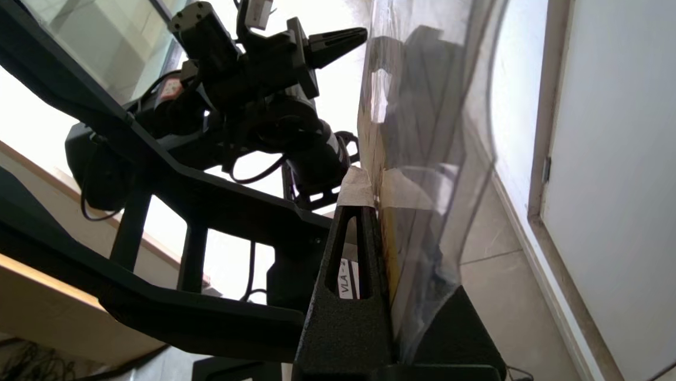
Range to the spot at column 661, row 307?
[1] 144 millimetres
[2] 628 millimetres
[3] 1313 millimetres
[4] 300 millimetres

2

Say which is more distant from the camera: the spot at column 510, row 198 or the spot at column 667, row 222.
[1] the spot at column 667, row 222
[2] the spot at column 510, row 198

2

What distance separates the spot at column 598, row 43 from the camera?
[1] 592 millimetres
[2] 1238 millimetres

1

